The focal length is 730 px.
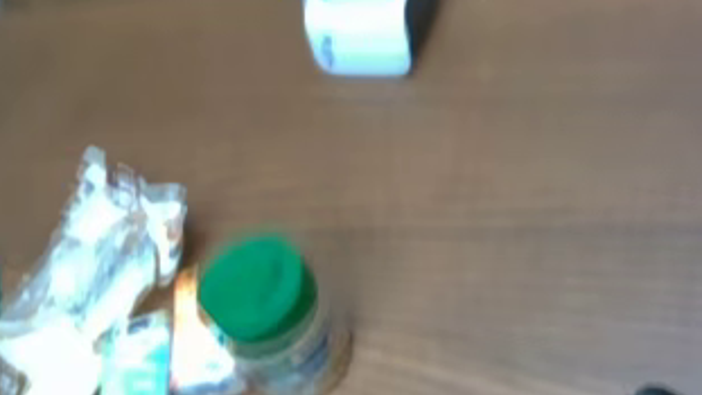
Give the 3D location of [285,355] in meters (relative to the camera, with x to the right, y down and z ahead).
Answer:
(-0.036, 0.084, 0.397)

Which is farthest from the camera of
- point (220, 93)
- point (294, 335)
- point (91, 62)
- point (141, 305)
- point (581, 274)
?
point (91, 62)

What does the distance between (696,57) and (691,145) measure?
77mm

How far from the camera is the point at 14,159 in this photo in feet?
2.355

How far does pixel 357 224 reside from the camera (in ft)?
1.683

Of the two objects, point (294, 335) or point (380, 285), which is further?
point (380, 285)

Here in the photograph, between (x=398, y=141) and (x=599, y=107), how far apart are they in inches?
5.46

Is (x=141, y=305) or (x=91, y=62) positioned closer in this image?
(x=141, y=305)

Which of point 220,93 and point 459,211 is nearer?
point 459,211

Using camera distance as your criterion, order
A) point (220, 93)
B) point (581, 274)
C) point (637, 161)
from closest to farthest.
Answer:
point (581, 274) < point (637, 161) < point (220, 93)

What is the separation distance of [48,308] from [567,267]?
35.9 cm

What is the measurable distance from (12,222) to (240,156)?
0.235 metres

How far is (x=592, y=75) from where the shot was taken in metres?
0.527

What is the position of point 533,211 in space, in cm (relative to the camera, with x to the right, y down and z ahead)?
(11.2, 0.8, 47.2)

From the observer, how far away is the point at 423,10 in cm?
59.5

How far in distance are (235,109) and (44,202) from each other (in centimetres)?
20.0

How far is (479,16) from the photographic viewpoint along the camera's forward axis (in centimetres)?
60.6

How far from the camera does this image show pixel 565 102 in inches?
20.45

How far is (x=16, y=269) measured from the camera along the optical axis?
23.93 inches

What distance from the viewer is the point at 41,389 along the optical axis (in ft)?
1.598

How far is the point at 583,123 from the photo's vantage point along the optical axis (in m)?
0.503

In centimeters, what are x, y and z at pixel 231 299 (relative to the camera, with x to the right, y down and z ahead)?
(-6.6, 5.5, 40.0)

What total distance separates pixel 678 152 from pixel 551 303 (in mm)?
127
